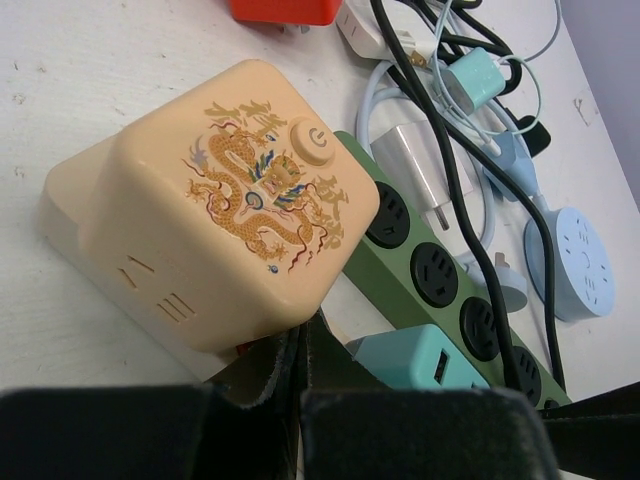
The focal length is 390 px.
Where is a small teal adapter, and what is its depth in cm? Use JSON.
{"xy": [416, 357], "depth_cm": 12.4}
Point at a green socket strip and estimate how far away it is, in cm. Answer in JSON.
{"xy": [378, 270], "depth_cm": 20.2}
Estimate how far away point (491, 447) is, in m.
0.03
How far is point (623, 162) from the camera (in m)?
0.62
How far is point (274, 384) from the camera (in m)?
0.07
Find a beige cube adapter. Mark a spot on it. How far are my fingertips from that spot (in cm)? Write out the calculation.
Where the fingertips would meet: pixel (304, 307), depth ≈ 14.8 cm
Beige cube adapter: pixel (216, 217), depth ≈ 8.4 cm
Forward = object depth - fingertip depth = 8.4 - 14.8 = -6.4 cm
Right of the fingertips ≈ -1.5 cm
Down from the fingertips ≈ -3.0 cm
Straight-line distance = sqrt(forward^2 + right^2 + down^2) = sqrt((-6.4)^2 + (-1.5)^2 + (-3.0)^2) = 7.2 cm
